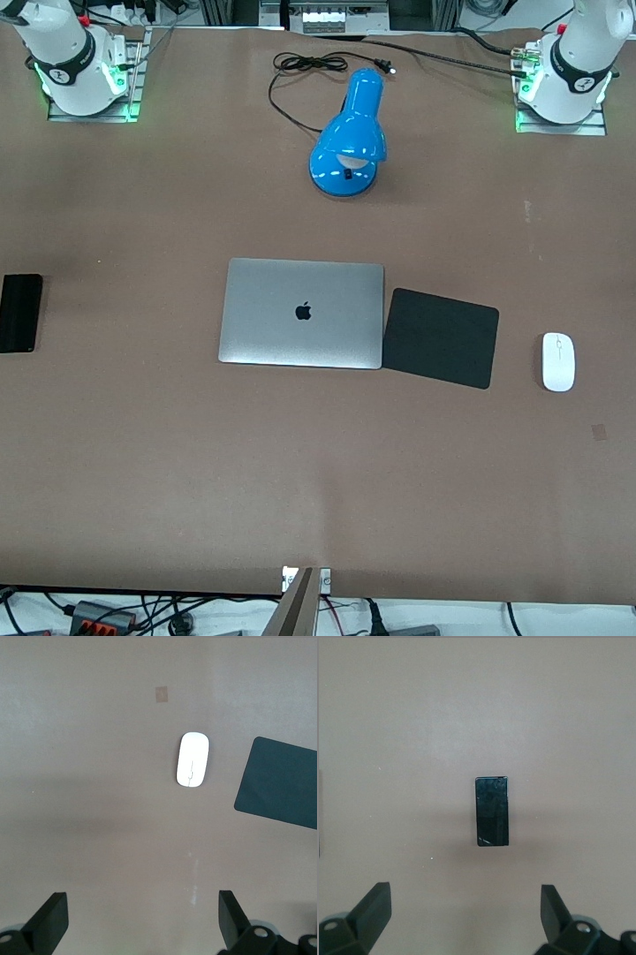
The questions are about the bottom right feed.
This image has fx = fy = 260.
Could you tell me whether the phone near (492, 811) would fit into a gap 30 mm wide? (yes/no)
no

Give me a length estimate for the phone near (492, 811). In mm, please. No need to be exact.
157 mm

